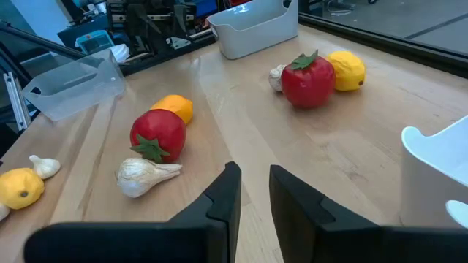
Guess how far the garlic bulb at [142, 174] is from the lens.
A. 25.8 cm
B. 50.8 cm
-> A
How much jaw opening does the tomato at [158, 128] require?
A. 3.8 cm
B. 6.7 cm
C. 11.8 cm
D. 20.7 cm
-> B
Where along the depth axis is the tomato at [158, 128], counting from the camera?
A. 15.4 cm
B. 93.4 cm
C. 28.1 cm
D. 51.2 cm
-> C
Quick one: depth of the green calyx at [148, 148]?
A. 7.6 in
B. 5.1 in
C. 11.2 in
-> C
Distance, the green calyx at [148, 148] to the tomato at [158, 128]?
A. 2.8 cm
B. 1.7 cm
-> A
